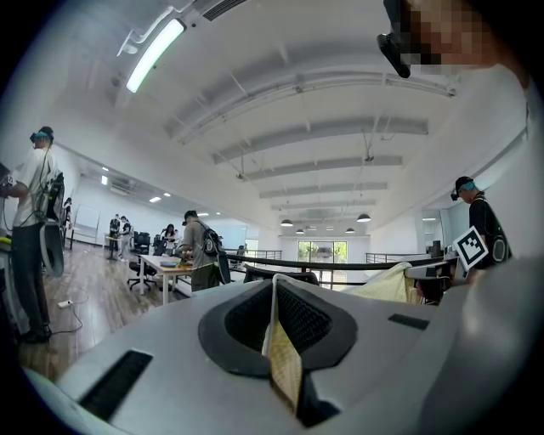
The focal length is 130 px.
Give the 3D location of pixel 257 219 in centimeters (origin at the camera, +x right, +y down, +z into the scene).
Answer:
(-75.1, 8.7, 603.4)

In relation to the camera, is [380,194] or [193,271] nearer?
[193,271]

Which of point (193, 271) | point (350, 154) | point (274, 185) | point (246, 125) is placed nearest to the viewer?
point (193, 271)

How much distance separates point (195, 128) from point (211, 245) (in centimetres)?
244.7

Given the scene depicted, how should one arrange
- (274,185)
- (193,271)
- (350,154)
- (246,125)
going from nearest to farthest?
(193,271)
(246,125)
(350,154)
(274,185)

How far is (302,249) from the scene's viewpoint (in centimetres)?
678.9

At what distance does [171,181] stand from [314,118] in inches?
139.58

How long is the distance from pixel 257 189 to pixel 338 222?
15.428 ft

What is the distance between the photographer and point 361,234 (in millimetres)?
6303

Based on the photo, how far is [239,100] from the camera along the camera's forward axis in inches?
65.24

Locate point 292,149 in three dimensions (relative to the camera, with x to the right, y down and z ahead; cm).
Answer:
(55.3, -190.5, 334.5)

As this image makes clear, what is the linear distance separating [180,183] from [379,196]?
753.7 cm

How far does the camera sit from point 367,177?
4028 mm

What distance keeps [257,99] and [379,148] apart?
3.276 metres

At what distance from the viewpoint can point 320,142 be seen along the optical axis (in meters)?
2.923

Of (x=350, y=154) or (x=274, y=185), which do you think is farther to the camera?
(x=274, y=185)

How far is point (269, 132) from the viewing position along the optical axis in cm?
268.8

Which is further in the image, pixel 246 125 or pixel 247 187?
pixel 247 187

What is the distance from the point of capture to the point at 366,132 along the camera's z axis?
210.0 centimetres

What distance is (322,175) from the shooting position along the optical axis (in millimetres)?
4402

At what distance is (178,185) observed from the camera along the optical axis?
275.3 cm

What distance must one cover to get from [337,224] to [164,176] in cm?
756.0

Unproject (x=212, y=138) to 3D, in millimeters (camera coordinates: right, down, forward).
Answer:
(-1524, -2006, 2800)
